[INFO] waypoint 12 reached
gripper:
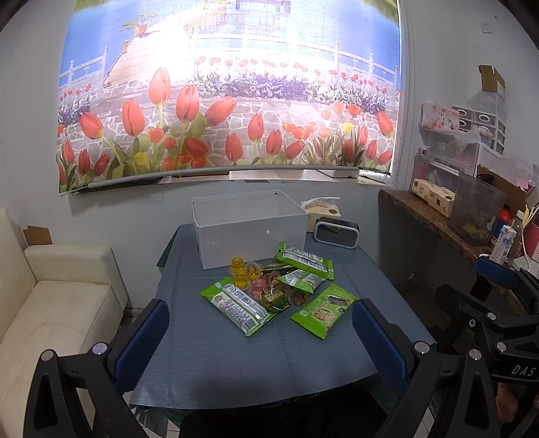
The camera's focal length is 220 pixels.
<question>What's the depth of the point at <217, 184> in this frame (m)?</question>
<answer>0.794 meters</answer>
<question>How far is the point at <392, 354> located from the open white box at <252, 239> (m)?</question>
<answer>0.481 meters</answer>
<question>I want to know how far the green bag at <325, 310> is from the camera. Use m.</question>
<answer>0.406 meters</answer>
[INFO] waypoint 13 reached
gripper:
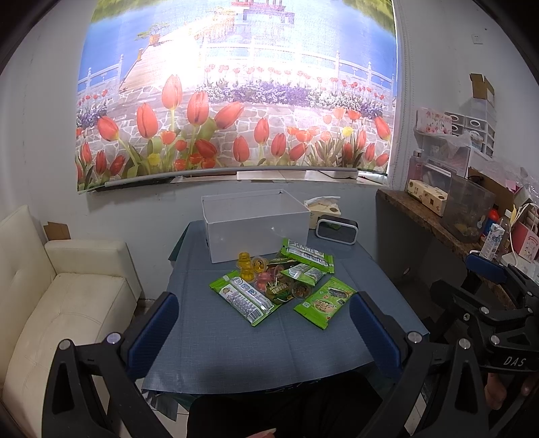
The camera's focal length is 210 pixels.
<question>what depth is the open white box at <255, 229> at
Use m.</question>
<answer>0.528 meters</answer>
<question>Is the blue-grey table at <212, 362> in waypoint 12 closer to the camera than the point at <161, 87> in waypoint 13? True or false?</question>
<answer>True</answer>
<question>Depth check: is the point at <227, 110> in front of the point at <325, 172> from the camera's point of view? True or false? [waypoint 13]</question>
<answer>True</answer>
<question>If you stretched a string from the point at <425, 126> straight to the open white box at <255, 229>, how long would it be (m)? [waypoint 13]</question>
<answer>0.944 meters</answer>
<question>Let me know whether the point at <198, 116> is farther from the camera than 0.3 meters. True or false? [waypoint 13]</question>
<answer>True</answer>
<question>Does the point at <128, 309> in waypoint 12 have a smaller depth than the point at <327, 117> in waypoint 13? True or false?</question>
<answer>False</answer>
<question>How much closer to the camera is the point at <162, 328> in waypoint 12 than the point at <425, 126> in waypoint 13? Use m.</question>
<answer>0.576 meters</answer>
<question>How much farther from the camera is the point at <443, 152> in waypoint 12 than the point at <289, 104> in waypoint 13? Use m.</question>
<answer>0.116 meters</answer>
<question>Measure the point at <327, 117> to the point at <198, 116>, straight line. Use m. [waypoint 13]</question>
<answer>0.490 meters</answer>
